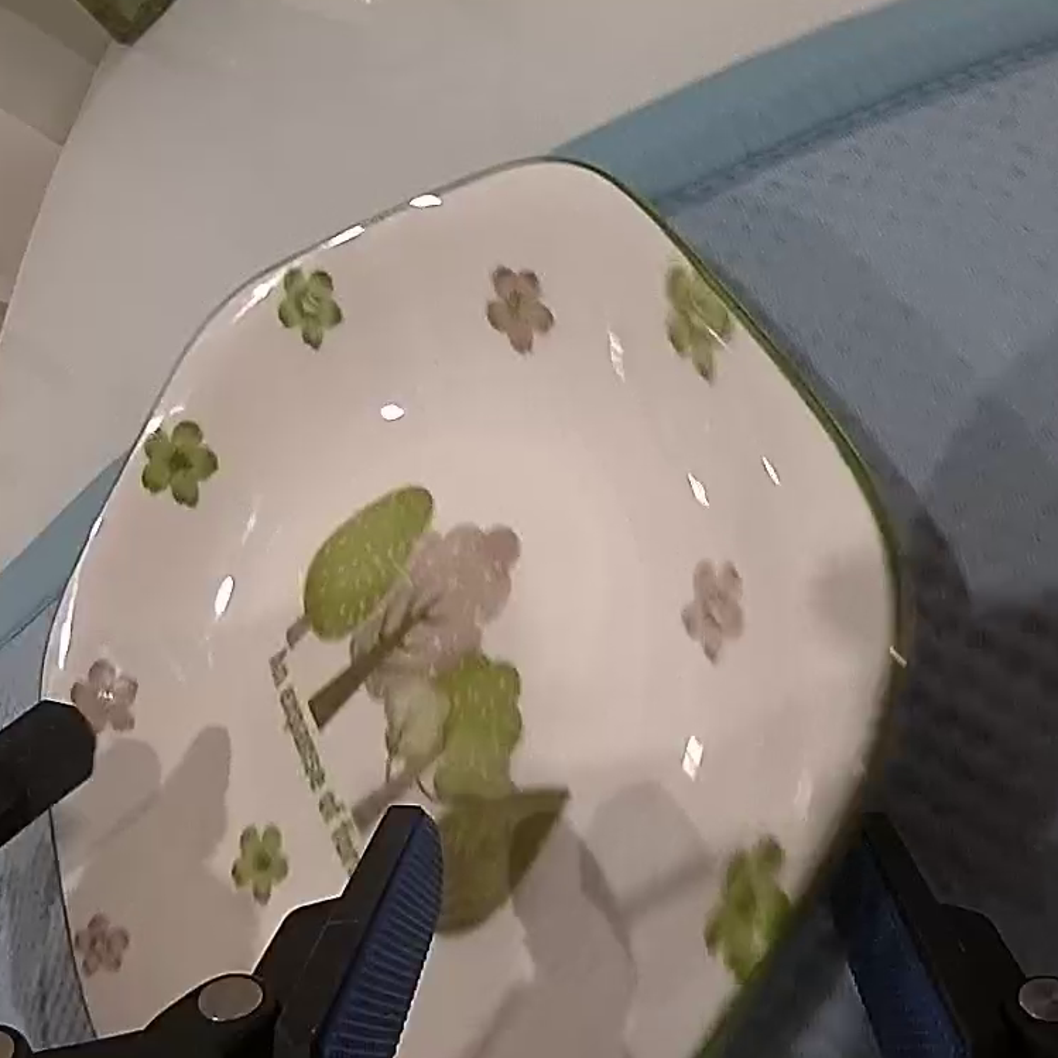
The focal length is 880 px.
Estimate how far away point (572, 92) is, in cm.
19.7
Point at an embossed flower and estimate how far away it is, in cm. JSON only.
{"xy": [719, 596], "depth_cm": 12.7}
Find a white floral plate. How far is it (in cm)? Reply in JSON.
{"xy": [475, 520], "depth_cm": 16.2}
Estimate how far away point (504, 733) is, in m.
0.15
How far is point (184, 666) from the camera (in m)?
0.19
